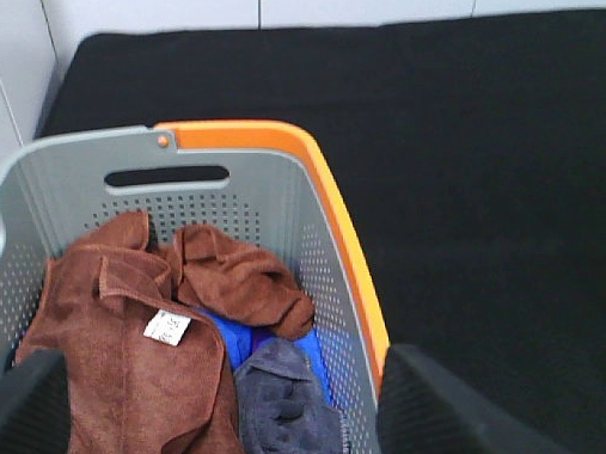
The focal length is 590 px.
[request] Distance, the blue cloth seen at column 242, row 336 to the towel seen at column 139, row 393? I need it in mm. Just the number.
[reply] 128
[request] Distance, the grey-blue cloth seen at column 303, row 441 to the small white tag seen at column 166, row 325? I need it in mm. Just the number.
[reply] 131
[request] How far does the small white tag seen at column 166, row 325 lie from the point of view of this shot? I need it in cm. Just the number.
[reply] 45
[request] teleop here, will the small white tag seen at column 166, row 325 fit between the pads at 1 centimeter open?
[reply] no
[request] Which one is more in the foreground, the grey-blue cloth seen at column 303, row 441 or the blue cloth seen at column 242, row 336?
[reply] grey-blue cloth
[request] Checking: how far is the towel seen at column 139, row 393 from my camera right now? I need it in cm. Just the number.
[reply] 41
